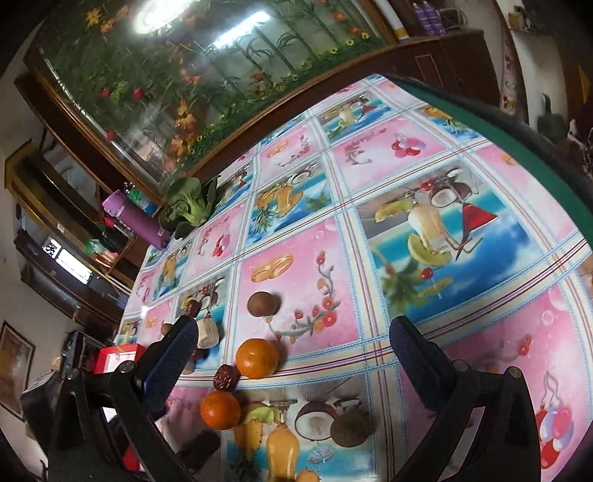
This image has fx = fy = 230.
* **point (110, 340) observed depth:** 2785 millimetres
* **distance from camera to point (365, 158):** 258 millimetres
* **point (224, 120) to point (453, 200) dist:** 1332 millimetres
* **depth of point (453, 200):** 152 millimetres
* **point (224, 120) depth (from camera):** 1135 millimetres
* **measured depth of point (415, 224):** 166 millimetres
